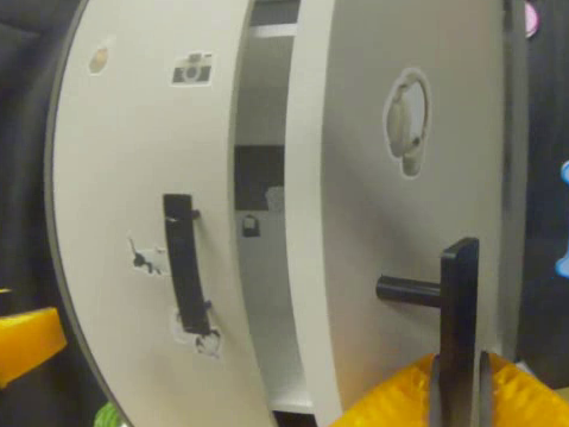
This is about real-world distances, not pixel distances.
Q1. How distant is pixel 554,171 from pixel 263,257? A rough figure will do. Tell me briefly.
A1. ~14in

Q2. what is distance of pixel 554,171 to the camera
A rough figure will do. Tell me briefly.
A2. 14in from the camera.

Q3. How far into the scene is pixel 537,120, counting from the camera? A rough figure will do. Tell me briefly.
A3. Its depth is about 14in.

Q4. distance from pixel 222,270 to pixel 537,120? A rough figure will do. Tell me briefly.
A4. Close to 16in.

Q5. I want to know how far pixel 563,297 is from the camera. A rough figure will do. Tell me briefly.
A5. About 15in from the camera.

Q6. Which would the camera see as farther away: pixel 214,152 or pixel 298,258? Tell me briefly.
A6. Probably pixel 214,152.

